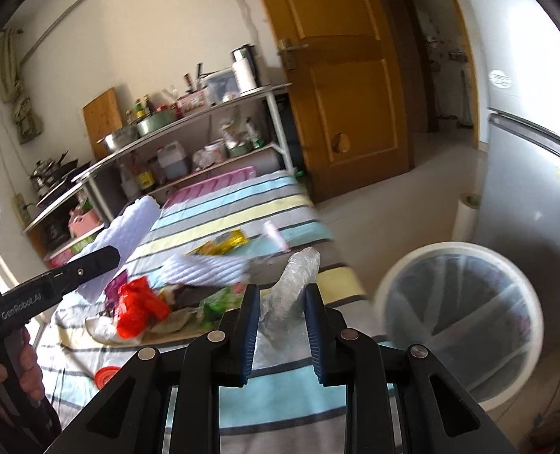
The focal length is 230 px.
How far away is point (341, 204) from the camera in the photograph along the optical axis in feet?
4.337

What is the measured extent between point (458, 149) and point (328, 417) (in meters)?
2.476

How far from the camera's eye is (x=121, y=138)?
96.8cm

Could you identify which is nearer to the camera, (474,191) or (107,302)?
(107,302)

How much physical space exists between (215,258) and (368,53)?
1414 millimetres

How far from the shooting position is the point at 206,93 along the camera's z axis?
3.405 feet

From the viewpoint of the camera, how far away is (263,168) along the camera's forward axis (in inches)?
55.66

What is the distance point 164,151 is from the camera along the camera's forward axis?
3.893 feet

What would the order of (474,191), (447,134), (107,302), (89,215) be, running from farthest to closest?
(447,134)
(474,191)
(89,215)
(107,302)

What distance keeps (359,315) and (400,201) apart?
1.207m

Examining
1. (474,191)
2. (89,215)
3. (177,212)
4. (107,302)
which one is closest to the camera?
(107,302)

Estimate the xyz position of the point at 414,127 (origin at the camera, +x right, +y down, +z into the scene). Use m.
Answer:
(1.582, -1.188, 2.217)

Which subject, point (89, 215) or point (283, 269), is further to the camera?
point (89, 215)

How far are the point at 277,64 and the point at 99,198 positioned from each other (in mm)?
1310

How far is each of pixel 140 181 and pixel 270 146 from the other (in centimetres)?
82.2

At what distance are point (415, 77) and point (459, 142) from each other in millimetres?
879

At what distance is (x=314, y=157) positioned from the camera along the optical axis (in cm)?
126.0

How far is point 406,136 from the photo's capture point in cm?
131.1

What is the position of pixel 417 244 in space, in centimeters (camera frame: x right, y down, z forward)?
(61.8, 7.3, 91.2)

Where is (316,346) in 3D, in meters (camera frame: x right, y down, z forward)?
(0.014, 0.045, 0.078)

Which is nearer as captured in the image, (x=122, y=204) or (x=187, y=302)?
(x=187, y=302)

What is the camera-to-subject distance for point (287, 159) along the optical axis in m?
1.121

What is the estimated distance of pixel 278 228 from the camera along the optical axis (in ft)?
1.133
